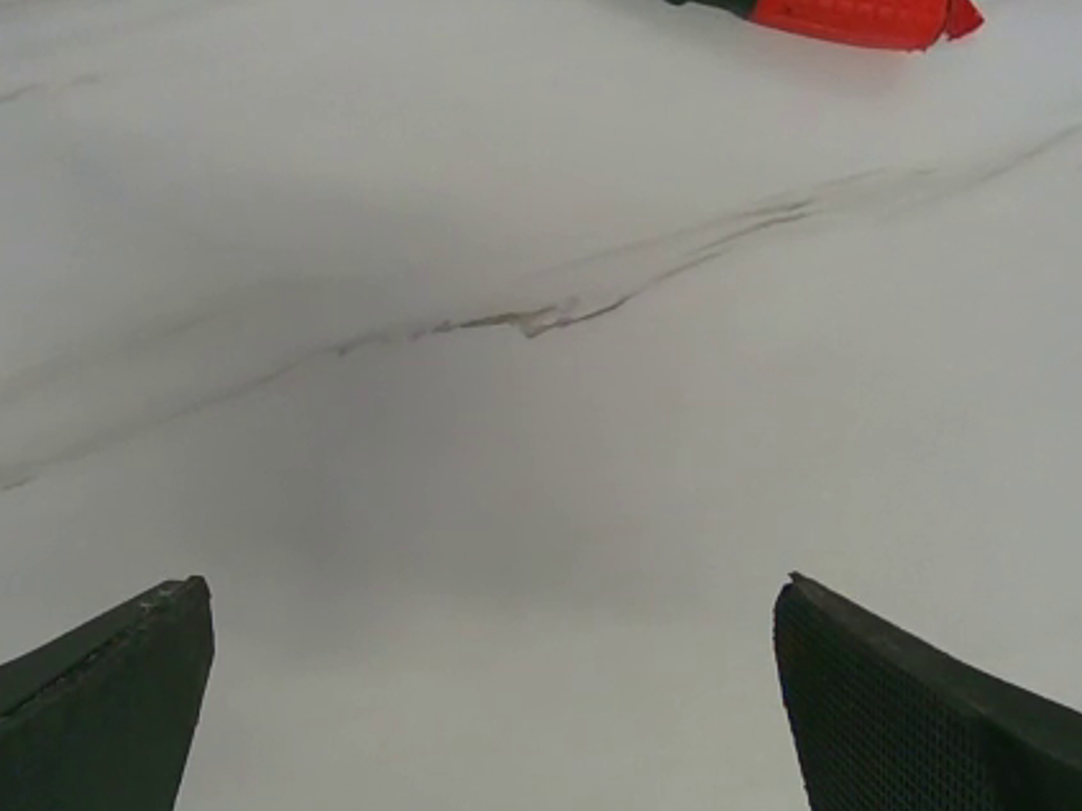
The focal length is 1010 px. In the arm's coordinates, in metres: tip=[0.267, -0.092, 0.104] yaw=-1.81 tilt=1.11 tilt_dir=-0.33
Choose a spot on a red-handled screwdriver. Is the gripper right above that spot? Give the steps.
Red-handled screwdriver: at (845, 1)
Going straight down, the gripper lands at: (389, 634)
Gap right in the picture ≈ 0.124 m
Gap up in the picture ≈ 0.177 m
Picture right, in the arm's axes = (cos(yaw), sin(yaw)) = (cos(-1.81), sin(-1.81)) = (-0.237, -0.972)
Picture up, in the arm's axes = (-sin(yaw), cos(yaw)) = (0.972, -0.237)
Move = gap right · picture right + gap up · picture up = 0.124 · (-0.237, -0.972) + 0.177 · (0.972, -0.237) = (0.143, -0.162) m
Goal = tip + move = (0.267, -0.092) + (0.143, -0.162) = (0.410, -0.254) m
Distance to move = √(0.143² + (-0.162)²) = 0.216 m
Lined up (within 0.02 m)? 0.216 ≥ 0.02, so no
